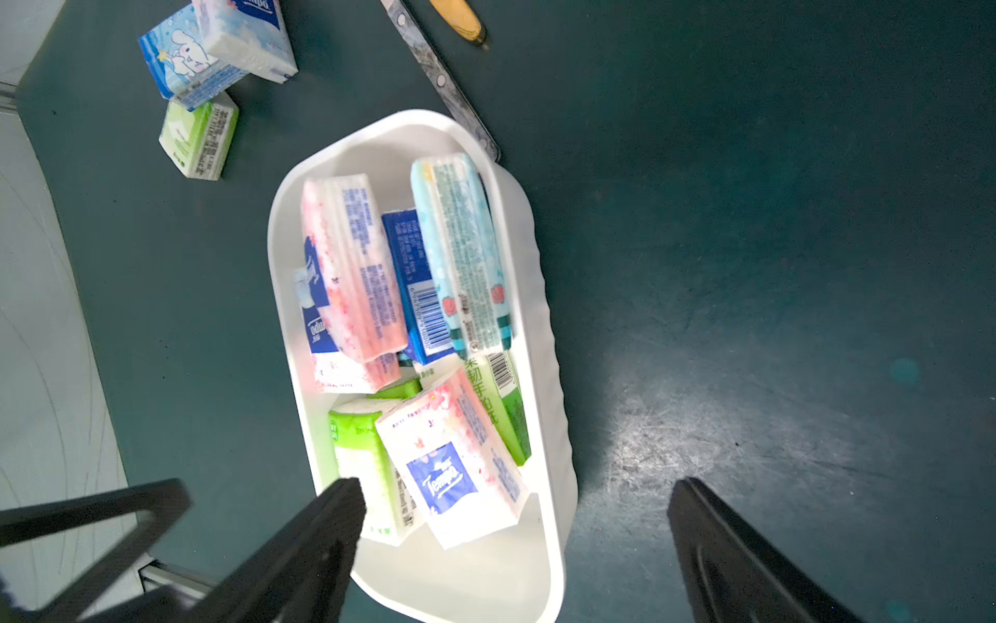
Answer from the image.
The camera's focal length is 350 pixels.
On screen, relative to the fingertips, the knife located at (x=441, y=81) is higher.
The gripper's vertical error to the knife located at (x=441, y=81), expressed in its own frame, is 4 in up.
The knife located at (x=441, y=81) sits 9 in from the gripper's fingertips.
